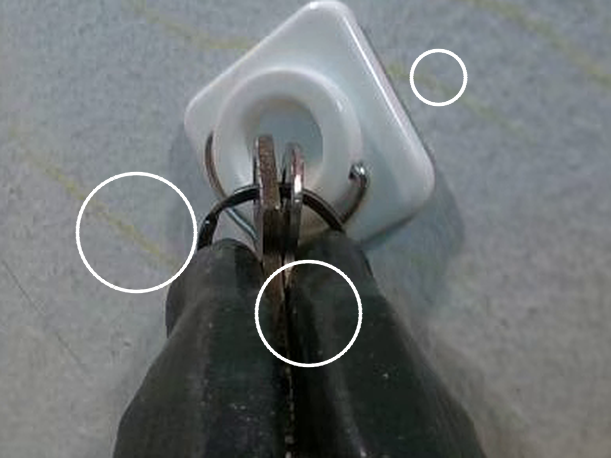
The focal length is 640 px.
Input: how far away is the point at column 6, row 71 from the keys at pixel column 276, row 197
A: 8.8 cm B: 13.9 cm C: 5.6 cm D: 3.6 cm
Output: A
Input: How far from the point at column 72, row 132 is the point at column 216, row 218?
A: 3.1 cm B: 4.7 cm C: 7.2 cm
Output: B
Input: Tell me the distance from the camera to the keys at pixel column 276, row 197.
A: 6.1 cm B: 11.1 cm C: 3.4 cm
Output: B
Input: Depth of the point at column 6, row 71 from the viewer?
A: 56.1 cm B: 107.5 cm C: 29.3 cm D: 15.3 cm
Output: D
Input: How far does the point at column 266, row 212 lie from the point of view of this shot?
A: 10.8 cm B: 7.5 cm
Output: A
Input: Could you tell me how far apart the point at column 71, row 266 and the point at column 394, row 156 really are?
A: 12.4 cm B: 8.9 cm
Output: B
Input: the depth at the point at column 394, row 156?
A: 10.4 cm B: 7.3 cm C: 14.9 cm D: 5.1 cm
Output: A
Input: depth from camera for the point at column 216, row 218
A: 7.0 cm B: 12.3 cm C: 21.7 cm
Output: B
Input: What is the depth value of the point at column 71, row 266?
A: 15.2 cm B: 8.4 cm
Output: A
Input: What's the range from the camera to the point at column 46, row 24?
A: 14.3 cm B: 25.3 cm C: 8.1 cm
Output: A
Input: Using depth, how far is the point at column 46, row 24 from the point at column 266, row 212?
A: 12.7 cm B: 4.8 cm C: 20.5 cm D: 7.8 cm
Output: D
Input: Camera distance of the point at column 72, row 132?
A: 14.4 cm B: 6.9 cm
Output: A
